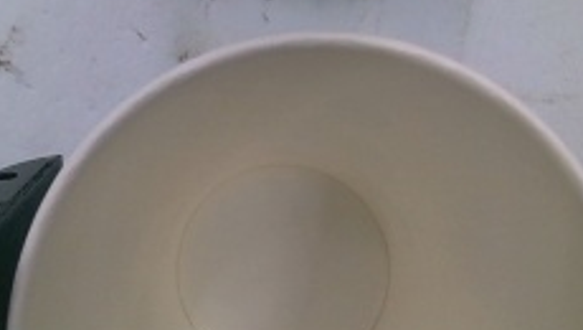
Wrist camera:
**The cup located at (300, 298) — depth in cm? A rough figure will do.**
13 cm

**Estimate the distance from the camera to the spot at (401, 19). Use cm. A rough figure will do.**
15 cm

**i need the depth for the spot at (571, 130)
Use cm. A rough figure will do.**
15 cm

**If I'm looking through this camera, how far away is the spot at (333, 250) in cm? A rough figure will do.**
13 cm

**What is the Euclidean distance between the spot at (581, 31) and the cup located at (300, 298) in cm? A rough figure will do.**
10 cm

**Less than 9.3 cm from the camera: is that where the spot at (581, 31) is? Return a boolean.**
false

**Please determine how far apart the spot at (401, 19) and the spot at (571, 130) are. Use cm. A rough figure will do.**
5 cm

